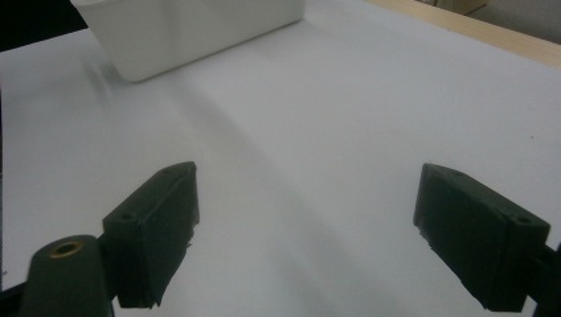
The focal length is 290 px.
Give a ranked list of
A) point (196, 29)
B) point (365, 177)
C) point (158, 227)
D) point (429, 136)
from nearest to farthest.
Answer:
point (158, 227), point (365, 177), point (429, 136), point (196, 29)

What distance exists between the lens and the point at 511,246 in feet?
0.206

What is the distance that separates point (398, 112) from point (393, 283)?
0.157 m

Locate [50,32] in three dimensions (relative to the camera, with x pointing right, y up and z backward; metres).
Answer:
(-0.425, 0.235, -0.531)

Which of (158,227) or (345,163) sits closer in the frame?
(158,227)

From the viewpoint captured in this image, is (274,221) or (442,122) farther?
(442,122)

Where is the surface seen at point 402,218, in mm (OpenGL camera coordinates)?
(84, -41, -197)

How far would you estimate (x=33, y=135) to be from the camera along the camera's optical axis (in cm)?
29.1

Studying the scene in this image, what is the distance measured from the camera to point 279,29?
15.64 inches

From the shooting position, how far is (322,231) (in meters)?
0.196

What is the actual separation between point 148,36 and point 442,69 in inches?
12.54

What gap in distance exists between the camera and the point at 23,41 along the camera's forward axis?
20.44 inches

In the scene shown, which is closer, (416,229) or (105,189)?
(416,229)

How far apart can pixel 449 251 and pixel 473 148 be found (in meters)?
0.188

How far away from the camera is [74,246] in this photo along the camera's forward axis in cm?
6.3

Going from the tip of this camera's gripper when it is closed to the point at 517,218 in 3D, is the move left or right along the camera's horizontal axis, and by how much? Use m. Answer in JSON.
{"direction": "right", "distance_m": 0.044}

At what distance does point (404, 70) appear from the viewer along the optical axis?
31.0 centimetres

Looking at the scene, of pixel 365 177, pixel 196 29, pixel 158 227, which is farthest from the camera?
pixel 196 29

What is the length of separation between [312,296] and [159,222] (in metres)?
0.129

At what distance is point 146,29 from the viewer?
30.5cm

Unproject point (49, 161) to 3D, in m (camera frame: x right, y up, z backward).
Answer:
(-0.213, -0.003, -0.264)

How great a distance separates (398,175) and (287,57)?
204mm

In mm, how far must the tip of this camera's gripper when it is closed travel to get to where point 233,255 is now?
106

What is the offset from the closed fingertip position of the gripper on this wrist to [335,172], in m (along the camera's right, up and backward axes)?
(0.035, -0.005, -0.115)

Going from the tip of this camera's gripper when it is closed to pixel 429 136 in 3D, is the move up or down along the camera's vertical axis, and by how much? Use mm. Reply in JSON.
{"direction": "up", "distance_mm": 25}

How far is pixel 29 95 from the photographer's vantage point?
13.32 inches

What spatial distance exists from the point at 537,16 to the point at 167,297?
2.399 meters
